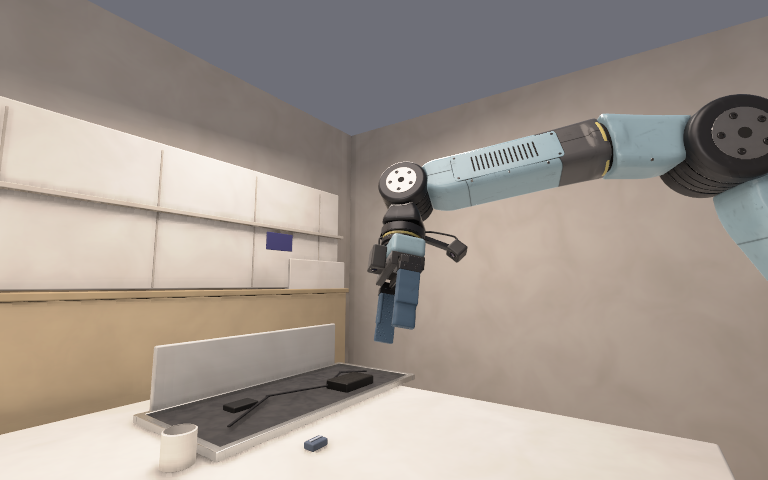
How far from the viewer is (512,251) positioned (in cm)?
319.8

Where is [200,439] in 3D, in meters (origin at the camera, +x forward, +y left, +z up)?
(1.203, 0.597, -0.649)

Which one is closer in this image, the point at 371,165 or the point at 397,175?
the point at 397,175

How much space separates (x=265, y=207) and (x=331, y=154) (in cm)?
154.1

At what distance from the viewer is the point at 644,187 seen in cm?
270.6

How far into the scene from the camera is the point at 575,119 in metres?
3.017

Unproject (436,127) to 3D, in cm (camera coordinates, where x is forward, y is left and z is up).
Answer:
(374.8, -53.2, 114.0)

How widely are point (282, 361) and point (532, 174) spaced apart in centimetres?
182.5

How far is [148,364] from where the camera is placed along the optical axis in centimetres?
186.1

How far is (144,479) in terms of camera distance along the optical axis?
1014 millimetres

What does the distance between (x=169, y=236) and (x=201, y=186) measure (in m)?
0.380

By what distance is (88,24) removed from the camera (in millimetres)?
2293

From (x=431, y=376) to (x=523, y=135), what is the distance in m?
2.358

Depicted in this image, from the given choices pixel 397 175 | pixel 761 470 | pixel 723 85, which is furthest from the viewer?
pixel 723 85

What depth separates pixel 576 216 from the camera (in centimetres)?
294.2

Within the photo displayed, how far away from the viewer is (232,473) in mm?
1047

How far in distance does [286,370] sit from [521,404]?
204.4 centimetres

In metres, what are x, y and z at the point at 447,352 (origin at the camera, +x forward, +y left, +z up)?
(3.444, -0.591, -1.047)

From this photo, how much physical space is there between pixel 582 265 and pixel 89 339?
3.133 m

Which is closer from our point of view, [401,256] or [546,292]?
[401,256]

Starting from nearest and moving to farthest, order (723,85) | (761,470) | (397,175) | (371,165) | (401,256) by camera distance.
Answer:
(401,256), (397,175), (761,470), (723,85), (371,165)

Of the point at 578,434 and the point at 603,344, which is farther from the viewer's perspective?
the point at 603,344

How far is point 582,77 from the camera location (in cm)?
301.8
